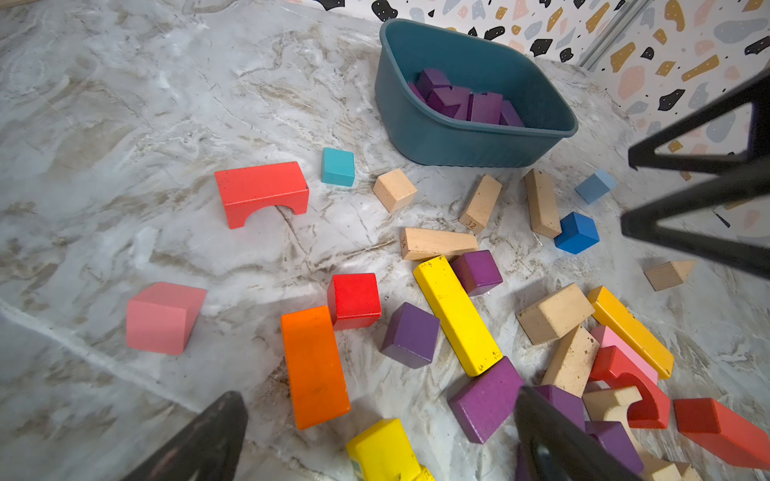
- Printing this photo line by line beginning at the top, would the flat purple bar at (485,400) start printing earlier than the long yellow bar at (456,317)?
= no
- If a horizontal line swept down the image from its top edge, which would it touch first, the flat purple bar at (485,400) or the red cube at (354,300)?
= the red cube
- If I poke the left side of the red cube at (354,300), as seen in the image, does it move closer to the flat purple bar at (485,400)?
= yes
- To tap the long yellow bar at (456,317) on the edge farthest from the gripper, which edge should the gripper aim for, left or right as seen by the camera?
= right
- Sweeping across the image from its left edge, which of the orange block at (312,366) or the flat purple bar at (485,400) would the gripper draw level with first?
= the orange block
